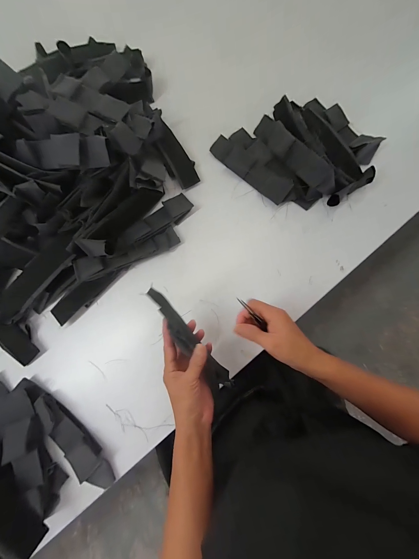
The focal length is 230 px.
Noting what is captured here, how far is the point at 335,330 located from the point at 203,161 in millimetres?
998

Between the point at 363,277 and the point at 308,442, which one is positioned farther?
the point at 363,277

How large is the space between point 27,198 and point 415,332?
5.239 feet

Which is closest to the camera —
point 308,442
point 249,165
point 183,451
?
point 308,442

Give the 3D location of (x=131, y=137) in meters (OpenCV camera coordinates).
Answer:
(-0.139, -0.255, 0.418)

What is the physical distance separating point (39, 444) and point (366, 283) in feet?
4.627

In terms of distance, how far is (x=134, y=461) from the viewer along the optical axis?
0.399 metres

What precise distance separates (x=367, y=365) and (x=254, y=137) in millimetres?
1148

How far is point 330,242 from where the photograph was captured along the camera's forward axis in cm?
47.8

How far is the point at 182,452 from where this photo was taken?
0.951 ft

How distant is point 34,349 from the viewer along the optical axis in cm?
43.2

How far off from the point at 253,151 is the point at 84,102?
1.092 ft

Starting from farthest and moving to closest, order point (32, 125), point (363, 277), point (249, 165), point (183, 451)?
point (363, 277) > point (249, 165) > point (32, 125) > point (183, 451)

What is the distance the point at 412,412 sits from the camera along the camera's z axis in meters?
0.271

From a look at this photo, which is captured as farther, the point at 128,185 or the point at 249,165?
the point at 249,165

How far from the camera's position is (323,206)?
0.488 m

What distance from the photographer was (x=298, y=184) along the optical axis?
481 mm

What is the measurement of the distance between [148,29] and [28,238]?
0.591 meters

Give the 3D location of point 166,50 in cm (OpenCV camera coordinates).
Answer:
(-10.9, -58.7, 59.9)

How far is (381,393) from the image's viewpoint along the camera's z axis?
28.6 cm

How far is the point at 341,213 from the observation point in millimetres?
488

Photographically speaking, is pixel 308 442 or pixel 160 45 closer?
pixel 308 442

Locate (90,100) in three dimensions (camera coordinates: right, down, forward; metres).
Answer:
(-0.220, -0.330, 0.431)
